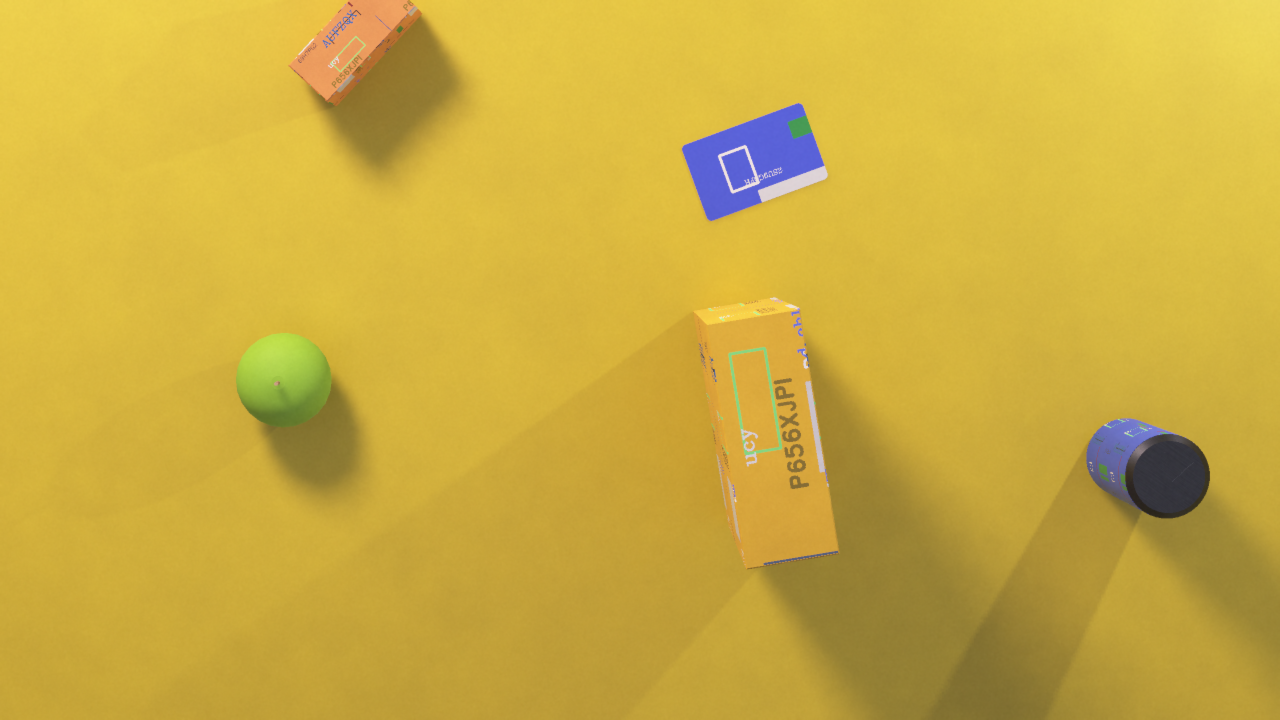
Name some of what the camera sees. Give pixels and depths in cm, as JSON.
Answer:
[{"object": "box", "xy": [766, 432], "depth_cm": 144.4}]

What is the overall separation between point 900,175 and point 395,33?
1.144 ft

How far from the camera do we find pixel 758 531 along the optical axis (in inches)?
56.96

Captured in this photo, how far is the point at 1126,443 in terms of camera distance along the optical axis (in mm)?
1568

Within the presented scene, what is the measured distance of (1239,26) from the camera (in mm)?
1654

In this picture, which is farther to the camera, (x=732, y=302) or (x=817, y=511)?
(x=732, y=302)

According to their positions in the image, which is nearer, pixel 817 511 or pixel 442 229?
pixel 817 511

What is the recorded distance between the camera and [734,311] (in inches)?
60.75

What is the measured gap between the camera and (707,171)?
1654 mm

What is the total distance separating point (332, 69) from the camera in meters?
1.592

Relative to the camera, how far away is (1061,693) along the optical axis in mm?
1677

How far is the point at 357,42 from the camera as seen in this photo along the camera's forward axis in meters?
1.591

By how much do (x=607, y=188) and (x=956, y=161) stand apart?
23.5 cm

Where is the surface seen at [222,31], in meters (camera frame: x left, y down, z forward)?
(0.278, -0.219, 1.645)

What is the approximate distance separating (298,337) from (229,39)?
206mm

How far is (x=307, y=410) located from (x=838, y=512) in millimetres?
362

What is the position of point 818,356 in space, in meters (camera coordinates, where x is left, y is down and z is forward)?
(-0.120, -0.002, 1.662)
